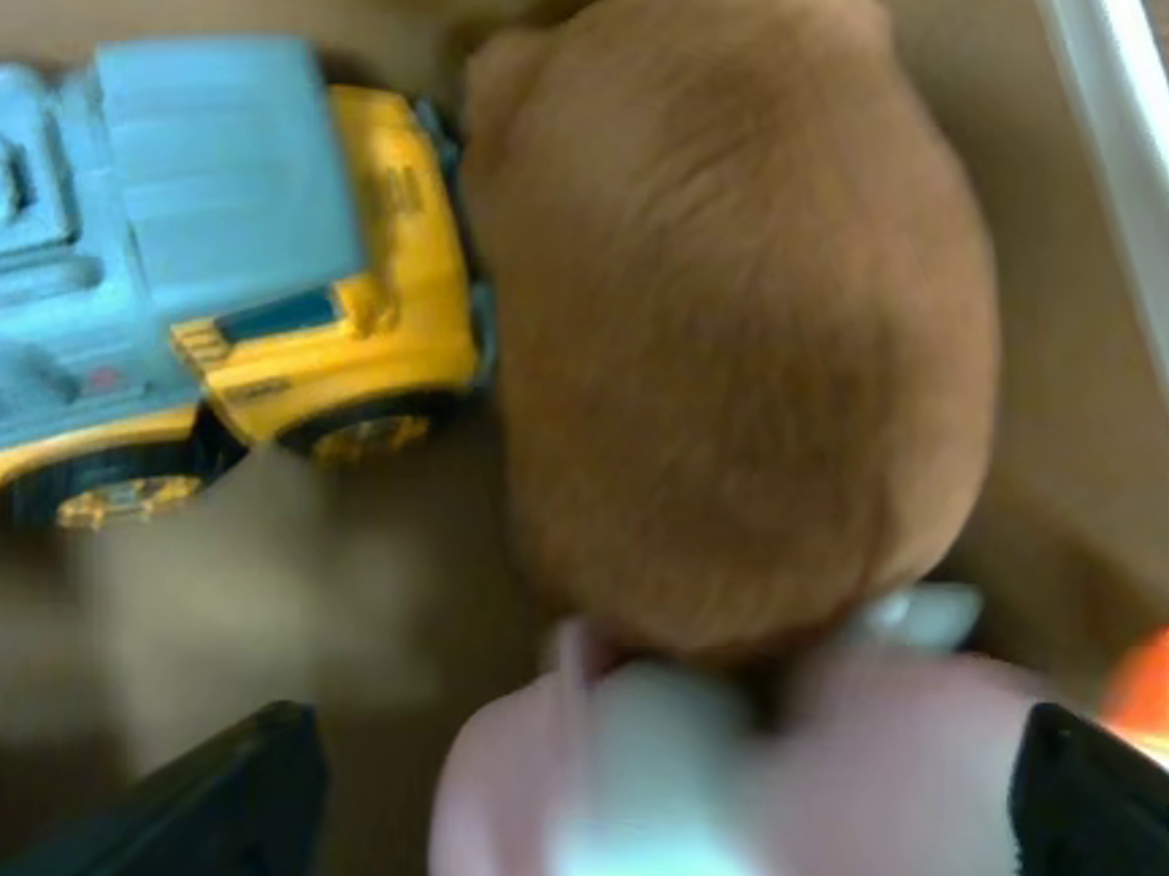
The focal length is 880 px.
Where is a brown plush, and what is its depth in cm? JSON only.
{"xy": [729, 228], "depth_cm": 10.9}
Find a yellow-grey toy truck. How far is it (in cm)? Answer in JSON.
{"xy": [125, 266], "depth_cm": 11.3}
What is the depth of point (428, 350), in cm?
14.0
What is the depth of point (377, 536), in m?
0.177
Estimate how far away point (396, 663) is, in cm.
17.3
